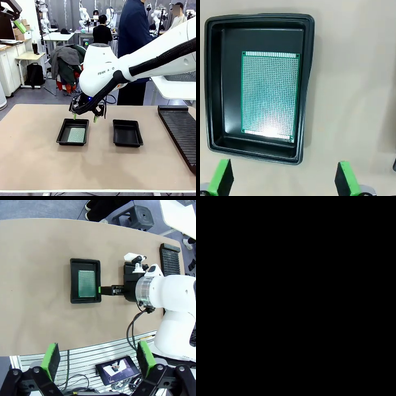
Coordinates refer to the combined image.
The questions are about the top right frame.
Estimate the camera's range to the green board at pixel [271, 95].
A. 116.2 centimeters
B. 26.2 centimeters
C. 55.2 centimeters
B.
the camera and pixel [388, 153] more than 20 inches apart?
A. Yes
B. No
B.
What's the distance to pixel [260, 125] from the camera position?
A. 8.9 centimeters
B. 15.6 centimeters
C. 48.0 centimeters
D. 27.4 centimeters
D.
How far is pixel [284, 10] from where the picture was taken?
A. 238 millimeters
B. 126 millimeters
A.
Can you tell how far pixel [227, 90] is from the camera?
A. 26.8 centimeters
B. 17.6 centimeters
A.
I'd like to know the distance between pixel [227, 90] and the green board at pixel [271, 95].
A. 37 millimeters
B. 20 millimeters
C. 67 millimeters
C.
